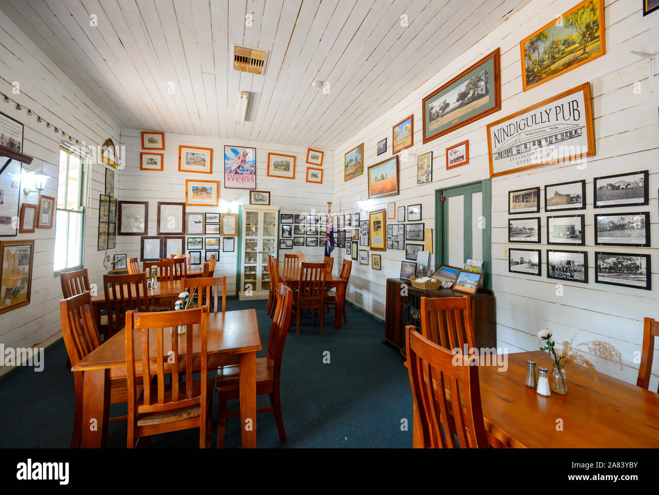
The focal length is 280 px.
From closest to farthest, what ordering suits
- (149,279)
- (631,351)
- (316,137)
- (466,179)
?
(631,351), (466,179), (149,279), (316,137)

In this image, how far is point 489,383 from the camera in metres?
1.40

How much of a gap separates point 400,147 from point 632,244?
3.13 metres

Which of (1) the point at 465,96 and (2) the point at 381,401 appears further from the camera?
(1) the point at 465,96

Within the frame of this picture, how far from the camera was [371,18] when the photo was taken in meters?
2.76

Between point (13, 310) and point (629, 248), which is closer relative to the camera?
point (629, 248)

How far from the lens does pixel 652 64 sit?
1.79m

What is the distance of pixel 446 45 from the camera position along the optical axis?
313cm

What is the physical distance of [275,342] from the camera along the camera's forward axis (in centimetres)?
212

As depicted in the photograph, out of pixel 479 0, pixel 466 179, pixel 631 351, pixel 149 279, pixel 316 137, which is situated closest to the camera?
pixel 631 351

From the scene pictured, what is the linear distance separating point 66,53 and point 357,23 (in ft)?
11.4

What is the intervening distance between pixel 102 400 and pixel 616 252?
3.36 meters

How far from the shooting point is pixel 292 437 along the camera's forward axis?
2051mm

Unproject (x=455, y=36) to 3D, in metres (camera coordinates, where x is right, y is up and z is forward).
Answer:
(1.34, 2.24, 2.99)

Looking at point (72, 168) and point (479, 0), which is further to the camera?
point (72, 168)

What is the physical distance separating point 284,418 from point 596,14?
153 inches

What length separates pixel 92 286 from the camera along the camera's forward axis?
421cm

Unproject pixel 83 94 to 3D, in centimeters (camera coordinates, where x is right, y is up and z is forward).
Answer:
(-377, 234, 425)

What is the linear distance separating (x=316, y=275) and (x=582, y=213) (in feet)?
10.6

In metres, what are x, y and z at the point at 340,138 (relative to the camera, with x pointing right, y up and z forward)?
(0.25, 2.42, 6.23)

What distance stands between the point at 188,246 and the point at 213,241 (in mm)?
527

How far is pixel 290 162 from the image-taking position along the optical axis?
22.3 feet

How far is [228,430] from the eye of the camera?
215cm
